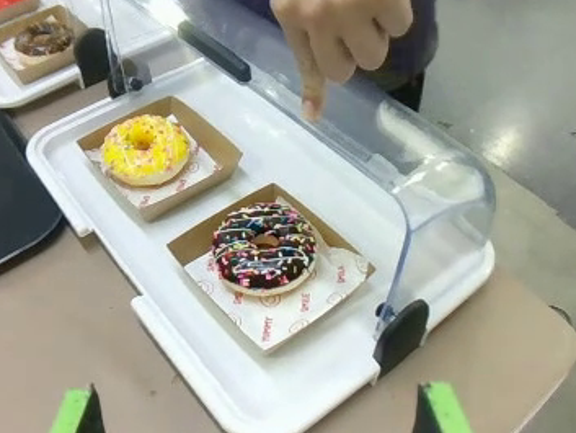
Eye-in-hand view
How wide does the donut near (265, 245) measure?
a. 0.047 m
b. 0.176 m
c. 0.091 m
c. 0.091 m
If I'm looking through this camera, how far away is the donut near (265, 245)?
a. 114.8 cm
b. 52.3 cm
b. 52.3 cm
